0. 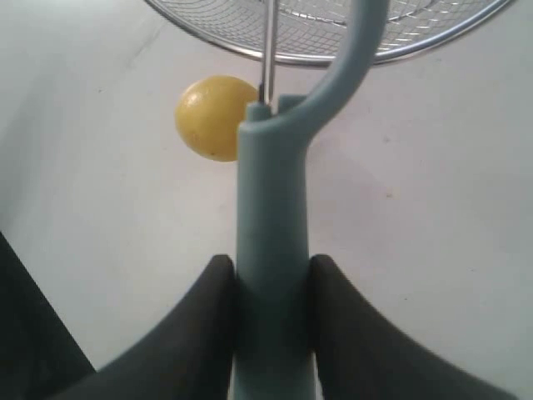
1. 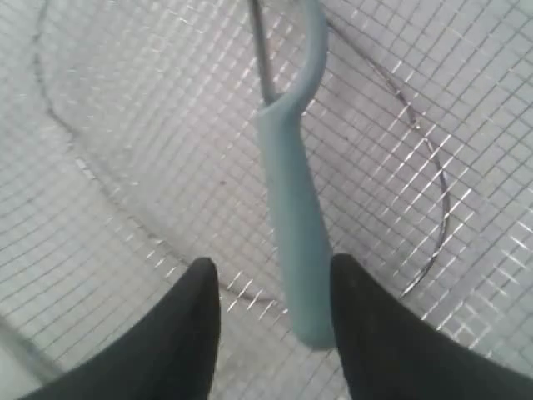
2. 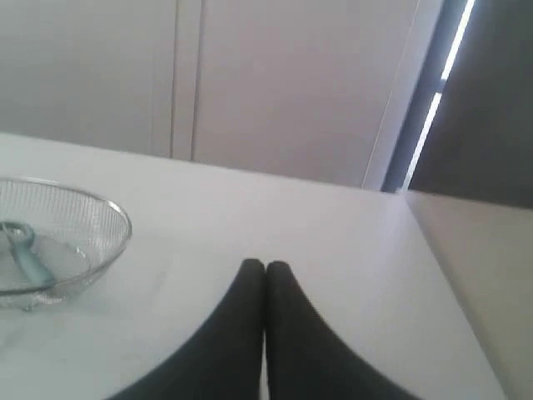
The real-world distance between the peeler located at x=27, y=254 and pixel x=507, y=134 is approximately 0.952 m.
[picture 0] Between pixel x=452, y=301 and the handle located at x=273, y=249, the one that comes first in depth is the handle located at x=273, y=249.
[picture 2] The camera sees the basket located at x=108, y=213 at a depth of 0.541 m.
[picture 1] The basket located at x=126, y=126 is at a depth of 0.197 m.
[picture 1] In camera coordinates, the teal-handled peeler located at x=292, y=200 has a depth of 0.148 m.
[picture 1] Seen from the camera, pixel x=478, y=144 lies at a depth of 0.166 m.
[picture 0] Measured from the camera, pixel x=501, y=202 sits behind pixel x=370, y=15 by 0.120 m.
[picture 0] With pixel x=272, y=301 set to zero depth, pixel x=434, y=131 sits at 0.140 m.
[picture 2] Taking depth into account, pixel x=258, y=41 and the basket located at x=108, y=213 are 0.608 m apart.
